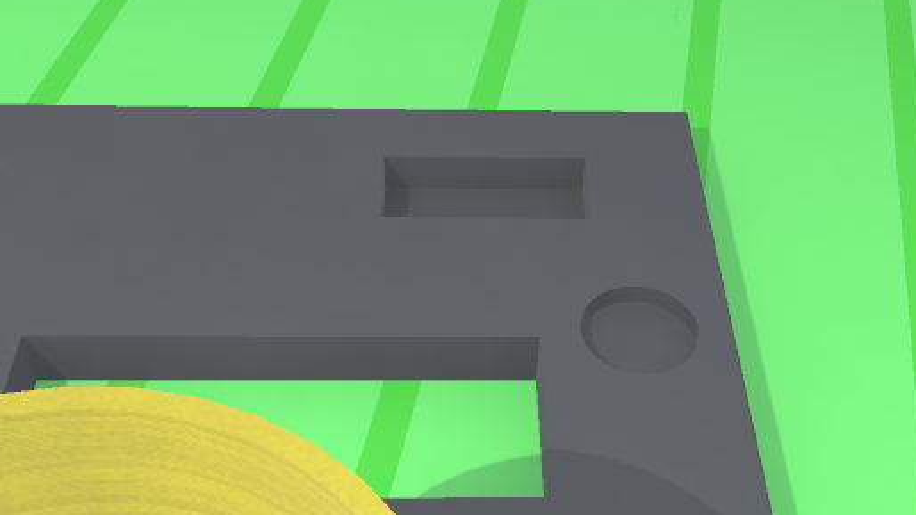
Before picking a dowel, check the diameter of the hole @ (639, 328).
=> 2.5 centimetres.
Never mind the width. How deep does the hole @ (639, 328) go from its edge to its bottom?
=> 0.5 centimetres.
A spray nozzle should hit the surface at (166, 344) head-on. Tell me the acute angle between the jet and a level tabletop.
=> 2°.
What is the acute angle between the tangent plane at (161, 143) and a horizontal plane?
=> 0°.
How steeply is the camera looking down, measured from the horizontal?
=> 44°.
